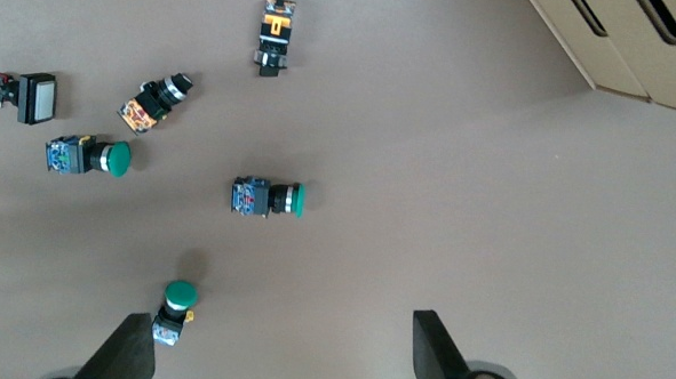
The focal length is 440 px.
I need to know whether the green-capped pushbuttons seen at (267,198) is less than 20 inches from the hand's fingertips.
yes
